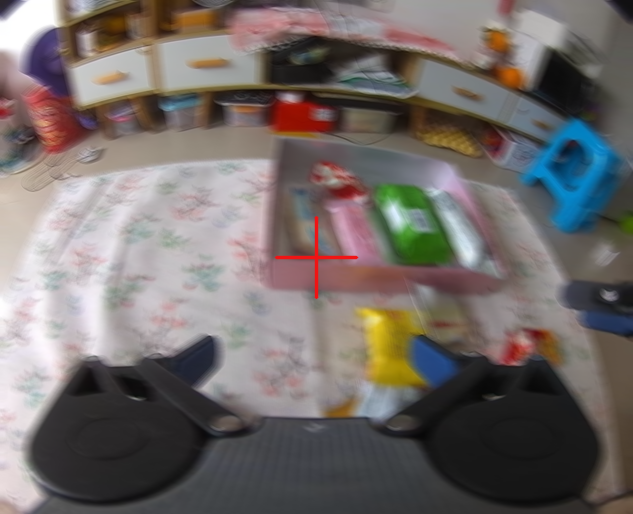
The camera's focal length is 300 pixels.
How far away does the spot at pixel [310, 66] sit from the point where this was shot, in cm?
79.9 centimetres.

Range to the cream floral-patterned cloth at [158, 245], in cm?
28.1 centimetres.

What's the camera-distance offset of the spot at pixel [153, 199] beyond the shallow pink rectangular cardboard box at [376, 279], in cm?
5.4 centimetres.

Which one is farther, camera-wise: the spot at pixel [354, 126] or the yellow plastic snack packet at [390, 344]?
The spot at pixel [354, 126].

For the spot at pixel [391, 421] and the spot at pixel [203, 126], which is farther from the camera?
The spot at pixel [203, 126].

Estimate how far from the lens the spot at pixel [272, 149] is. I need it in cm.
94.5 centimetres.

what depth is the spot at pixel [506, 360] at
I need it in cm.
24.0 centimetres.

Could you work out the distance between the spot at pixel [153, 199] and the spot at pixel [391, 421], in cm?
35.3 centimetres.

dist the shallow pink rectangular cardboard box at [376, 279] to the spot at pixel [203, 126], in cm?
104.3 centimetres.

